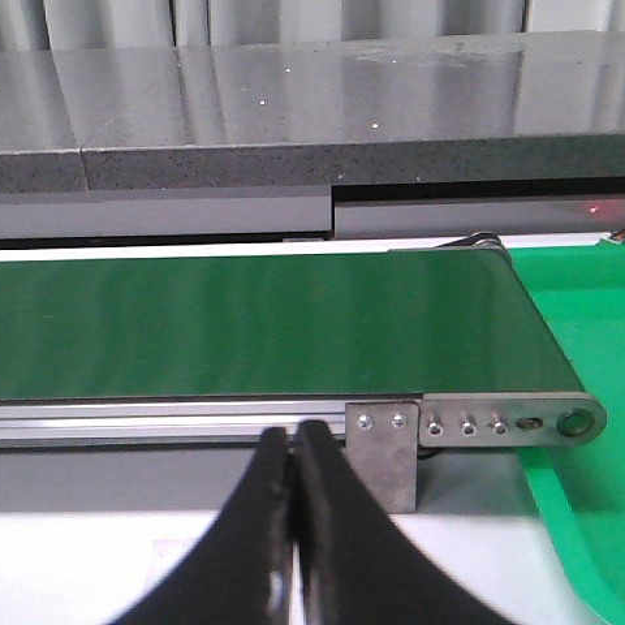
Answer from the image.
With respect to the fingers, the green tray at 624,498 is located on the right.
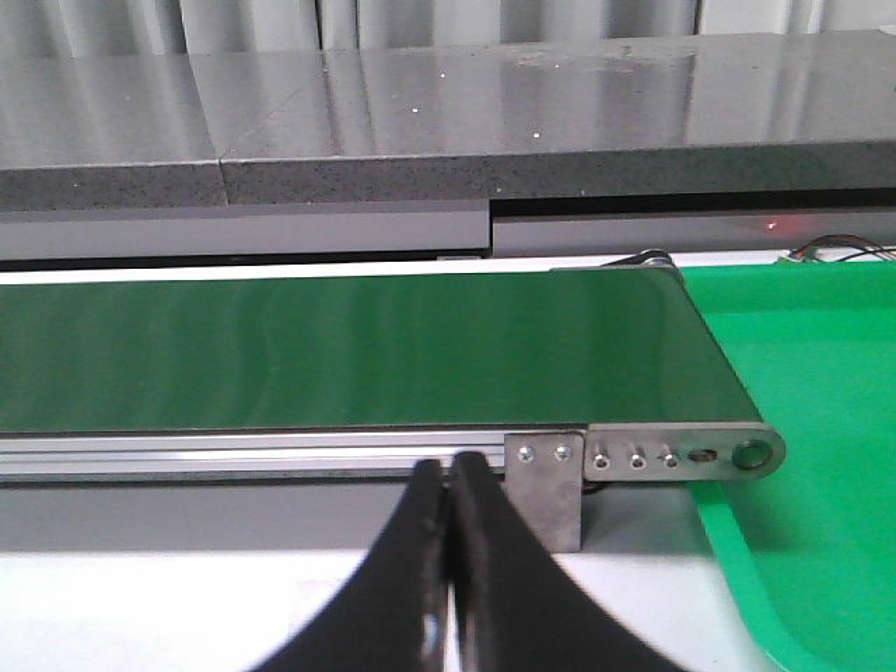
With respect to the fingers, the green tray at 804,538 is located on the right.
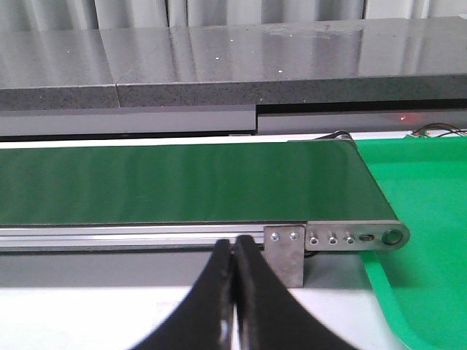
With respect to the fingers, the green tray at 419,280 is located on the right.
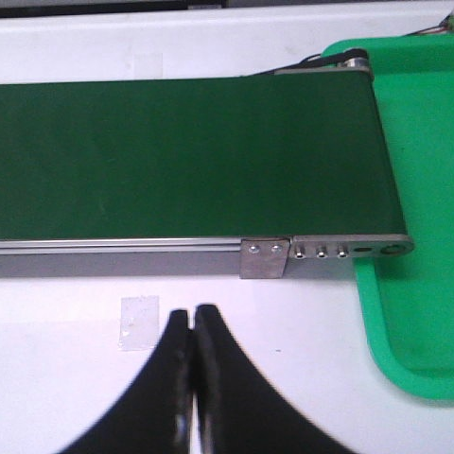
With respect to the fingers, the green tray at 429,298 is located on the right.
